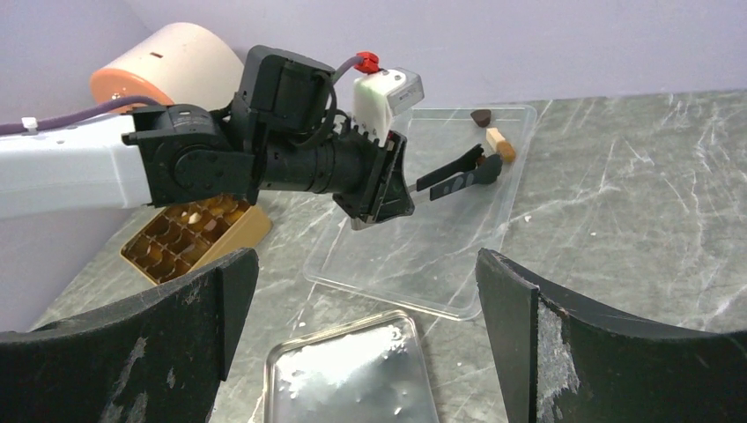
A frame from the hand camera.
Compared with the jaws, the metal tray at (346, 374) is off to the left.
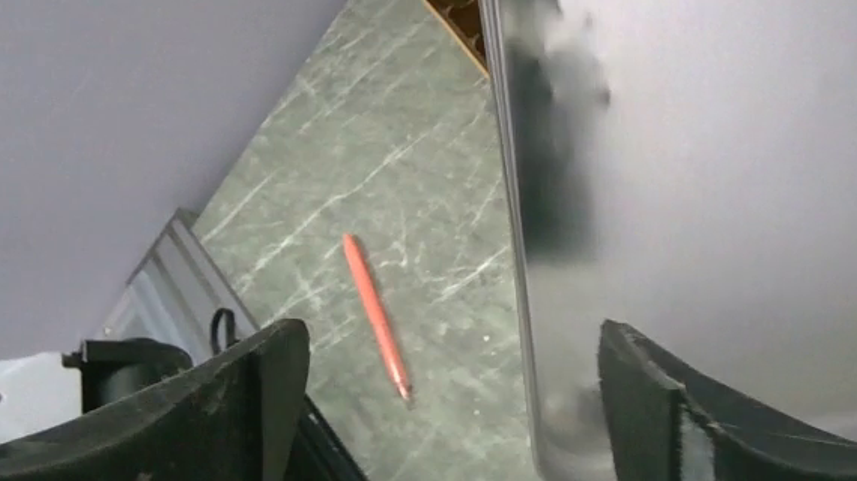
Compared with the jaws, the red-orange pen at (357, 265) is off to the left.
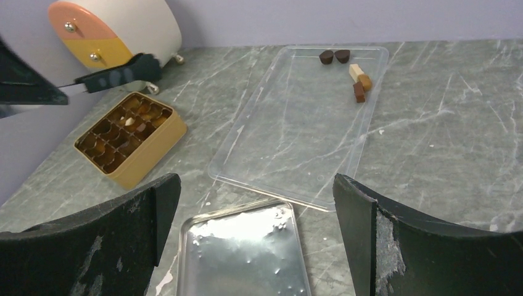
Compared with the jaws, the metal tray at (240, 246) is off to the left.
